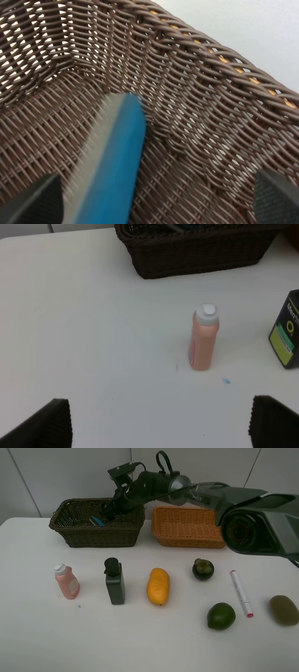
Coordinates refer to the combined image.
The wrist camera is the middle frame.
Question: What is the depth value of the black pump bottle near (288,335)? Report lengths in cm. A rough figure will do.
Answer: Estimated at 39 centimeters.

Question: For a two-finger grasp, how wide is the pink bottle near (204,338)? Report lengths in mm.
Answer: About 32 millimeters, judging by the image.

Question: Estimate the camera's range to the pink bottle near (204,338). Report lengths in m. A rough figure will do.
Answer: Maybe 0.36 meters.

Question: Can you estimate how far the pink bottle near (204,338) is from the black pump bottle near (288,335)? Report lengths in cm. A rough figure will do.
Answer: Roughly 12 centimeters in a straight line.

